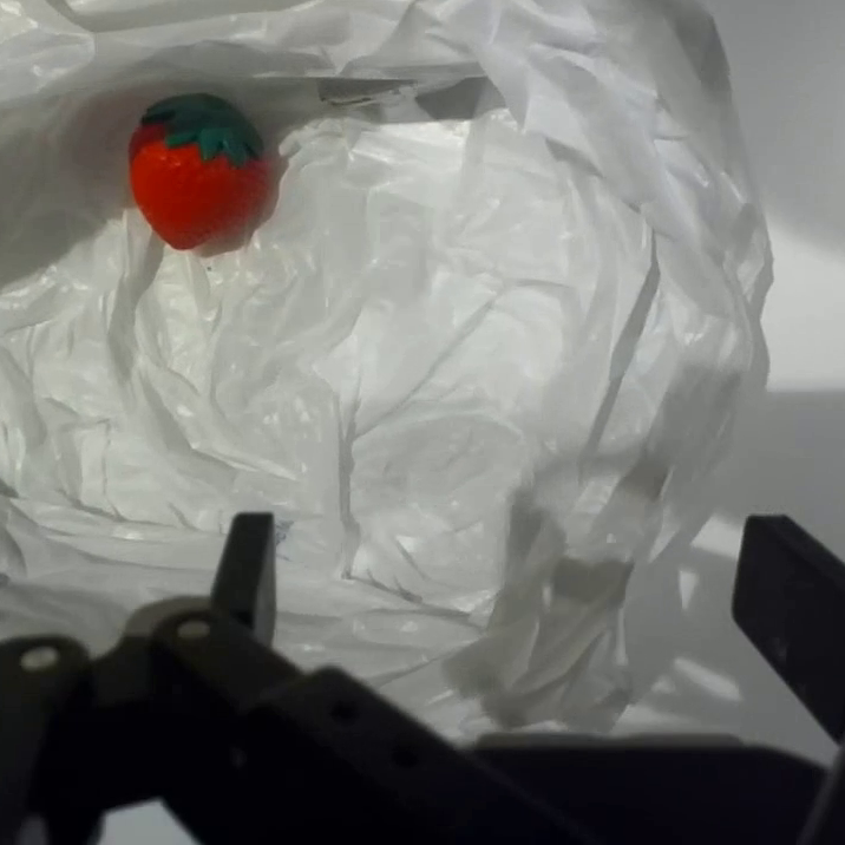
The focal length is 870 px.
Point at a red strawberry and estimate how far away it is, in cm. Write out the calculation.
Position in the image: (197, 185)
Endpoints: (178, 96), (216, 241)
Size in the image = sqrt((216 - 178)^2 + (241 - 96)^2) = 150 px
Actual size: about 4.7 cm
Depth = focal length * actual size / size in the image = 870 * 4.7 / 150 = 27.3 cm
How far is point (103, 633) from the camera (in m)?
0.312
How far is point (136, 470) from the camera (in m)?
0.338
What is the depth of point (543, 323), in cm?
28.4
